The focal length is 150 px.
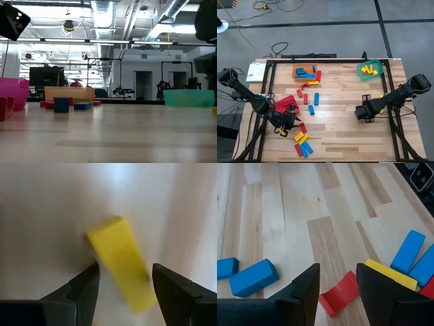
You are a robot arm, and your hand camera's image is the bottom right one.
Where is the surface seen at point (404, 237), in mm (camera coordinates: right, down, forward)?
(137, -11, 255)

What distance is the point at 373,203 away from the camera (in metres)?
0.296

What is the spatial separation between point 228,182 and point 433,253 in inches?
17.87

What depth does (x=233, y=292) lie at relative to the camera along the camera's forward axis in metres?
0.197

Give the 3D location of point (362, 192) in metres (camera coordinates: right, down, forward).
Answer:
(0.079, -0.109, 0.311)

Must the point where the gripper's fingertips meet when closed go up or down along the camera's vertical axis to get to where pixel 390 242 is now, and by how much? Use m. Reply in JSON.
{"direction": "up", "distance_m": 0.024}

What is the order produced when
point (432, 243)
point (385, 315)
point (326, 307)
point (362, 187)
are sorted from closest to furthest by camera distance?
1. point (385, 315)
2. point (326, 307)
3. point (432, 243)
4. point (362, 187)

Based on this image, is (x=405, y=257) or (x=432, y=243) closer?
(x=405, y=257)

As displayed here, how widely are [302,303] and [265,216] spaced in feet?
0.894

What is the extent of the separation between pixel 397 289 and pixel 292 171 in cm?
37.0

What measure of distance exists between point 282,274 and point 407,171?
34.8 centimetres

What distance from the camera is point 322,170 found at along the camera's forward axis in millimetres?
354

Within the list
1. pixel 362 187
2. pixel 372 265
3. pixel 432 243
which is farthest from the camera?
pixel 362 187

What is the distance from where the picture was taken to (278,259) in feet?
0.817

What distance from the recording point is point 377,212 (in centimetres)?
28.5

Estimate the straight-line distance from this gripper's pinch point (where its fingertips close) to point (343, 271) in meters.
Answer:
0.127

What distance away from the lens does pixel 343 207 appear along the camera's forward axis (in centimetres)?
29.6

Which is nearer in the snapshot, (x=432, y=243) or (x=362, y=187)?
(x=432, y=243)

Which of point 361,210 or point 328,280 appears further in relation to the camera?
point 361,210

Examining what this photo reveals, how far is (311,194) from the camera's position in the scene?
31.7 cm

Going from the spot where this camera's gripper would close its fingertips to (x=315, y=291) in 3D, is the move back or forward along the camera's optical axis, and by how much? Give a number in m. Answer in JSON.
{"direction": "back", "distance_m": 0.019}

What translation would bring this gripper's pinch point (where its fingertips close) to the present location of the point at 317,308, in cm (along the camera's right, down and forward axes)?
(-2.0, 7.2, 9.9)

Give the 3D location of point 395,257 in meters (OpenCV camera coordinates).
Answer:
(0.107, 0.021, 0.225)

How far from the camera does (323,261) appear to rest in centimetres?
24.4

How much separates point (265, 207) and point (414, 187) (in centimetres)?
31.1

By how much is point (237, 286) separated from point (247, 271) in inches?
0.88

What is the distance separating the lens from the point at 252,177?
356mm
